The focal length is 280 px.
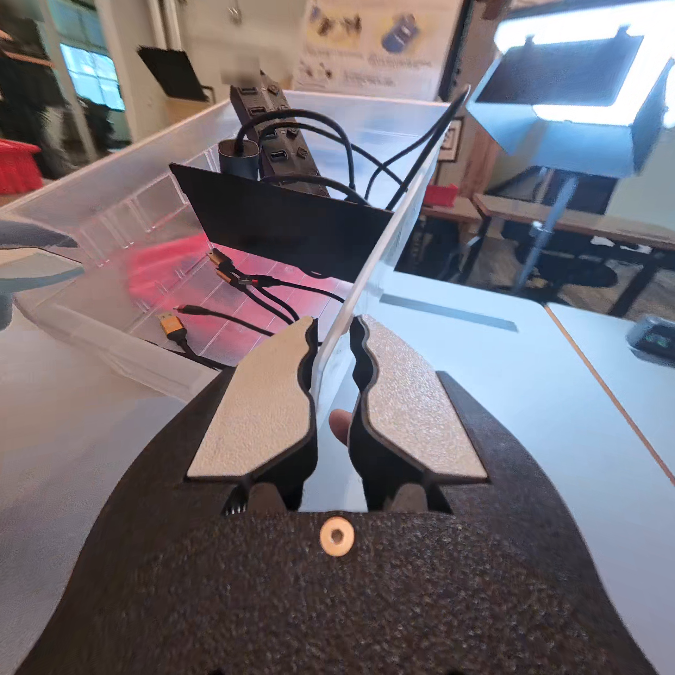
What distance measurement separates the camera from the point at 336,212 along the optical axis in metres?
0.192

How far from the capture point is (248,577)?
45 mm

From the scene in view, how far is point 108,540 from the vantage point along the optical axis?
0.053m

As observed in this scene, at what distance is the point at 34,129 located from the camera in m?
2.497

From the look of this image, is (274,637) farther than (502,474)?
No

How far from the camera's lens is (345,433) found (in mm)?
167

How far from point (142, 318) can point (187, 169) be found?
0.125 metres

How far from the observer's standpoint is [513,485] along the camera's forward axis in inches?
2.41

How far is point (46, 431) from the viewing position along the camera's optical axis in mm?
283

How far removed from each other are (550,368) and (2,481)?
0.680 metres

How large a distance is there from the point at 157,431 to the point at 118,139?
6548mm

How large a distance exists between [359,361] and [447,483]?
0.052 metres

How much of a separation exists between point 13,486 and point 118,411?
3.55 inches

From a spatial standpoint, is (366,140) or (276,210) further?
(366,140)

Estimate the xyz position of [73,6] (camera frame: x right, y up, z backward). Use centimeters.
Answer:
(-332.4, 416.6, -355.6)

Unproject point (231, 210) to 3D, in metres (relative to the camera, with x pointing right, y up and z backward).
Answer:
(-0.084, 0.101, -0.225)

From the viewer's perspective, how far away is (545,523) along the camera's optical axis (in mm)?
55

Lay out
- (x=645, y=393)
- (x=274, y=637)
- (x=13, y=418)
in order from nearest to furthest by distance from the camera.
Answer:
1. (x=274, y=637)
2. (x=13, y=418)
3. (x=645, y=393)

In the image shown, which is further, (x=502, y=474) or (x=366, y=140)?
(x=366, y=140)

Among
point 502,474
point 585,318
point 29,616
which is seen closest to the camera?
point 502,474

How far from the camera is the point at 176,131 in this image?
0.778ft

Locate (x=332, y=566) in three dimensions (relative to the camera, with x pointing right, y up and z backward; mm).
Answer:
(-1, -37, -46)

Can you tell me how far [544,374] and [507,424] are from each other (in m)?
0.157
